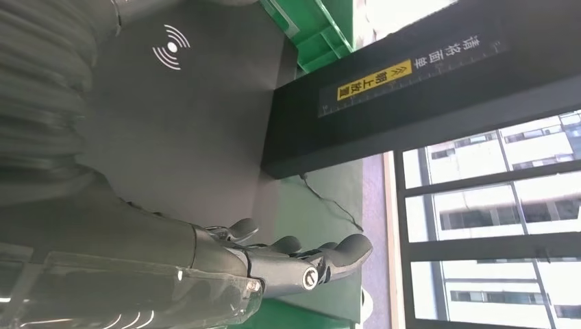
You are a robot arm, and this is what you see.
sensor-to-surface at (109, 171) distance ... 25.1 cm.
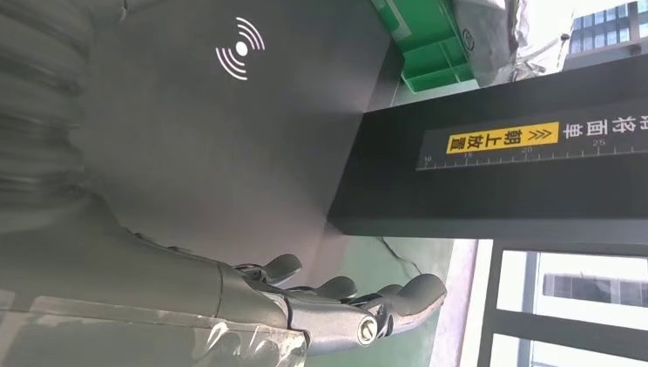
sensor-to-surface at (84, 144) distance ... 22.9 cm.
